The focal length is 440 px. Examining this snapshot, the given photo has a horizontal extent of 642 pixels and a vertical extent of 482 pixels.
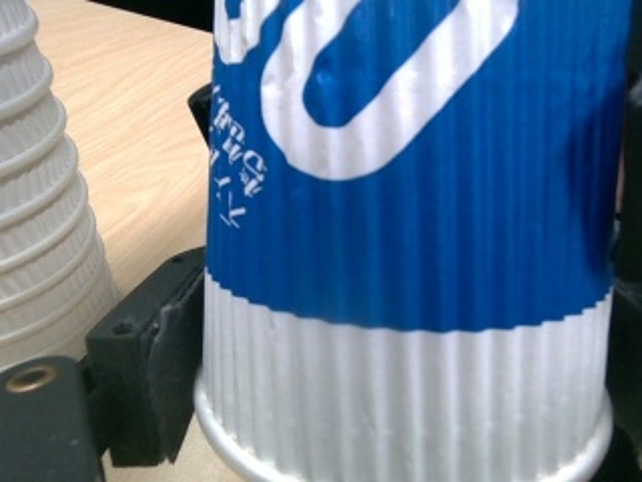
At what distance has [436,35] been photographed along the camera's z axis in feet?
0.145

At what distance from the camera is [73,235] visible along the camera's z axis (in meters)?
0.158

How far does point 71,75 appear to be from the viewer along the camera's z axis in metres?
0.388

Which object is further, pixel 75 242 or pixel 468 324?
pixel 75 242

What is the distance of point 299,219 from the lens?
5.2 centimetres

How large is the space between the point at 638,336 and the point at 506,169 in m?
0.040

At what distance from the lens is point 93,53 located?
432 millimetres

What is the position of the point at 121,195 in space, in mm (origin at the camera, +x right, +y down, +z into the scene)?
(-120, -27, 268)

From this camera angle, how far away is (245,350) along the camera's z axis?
0.060 meters

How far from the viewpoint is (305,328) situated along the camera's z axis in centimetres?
5.4

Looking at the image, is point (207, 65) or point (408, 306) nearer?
point (408, 306)

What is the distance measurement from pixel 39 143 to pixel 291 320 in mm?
118

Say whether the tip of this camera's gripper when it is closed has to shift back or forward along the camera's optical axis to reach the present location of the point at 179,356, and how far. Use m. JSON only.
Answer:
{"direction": "back", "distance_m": 0.039}

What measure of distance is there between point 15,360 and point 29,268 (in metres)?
0.039

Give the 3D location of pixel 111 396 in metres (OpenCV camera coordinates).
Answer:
(-0.031, 0.023, 0.066)

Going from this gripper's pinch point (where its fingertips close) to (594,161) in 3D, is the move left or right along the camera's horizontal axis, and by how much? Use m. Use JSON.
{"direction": "right", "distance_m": 0.016}

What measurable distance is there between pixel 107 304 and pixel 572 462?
179mm

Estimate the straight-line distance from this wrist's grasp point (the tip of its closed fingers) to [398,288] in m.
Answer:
0.062

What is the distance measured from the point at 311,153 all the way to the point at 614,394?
0.218 ft

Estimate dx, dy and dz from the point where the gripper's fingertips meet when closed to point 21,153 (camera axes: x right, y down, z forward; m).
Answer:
(-0.102, -0.031, 0.016)

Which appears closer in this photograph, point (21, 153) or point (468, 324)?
point (468, 324)

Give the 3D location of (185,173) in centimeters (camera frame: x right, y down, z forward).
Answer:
(-9.0, -4.5, 29.3)

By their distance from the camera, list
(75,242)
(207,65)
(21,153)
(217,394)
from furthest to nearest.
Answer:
(207,65) → (75,242) → (21,153) → (217,394)

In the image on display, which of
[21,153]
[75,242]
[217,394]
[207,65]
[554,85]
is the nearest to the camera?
[554,85]

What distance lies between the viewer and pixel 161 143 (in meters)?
0.319

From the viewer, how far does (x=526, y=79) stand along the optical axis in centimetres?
4.6
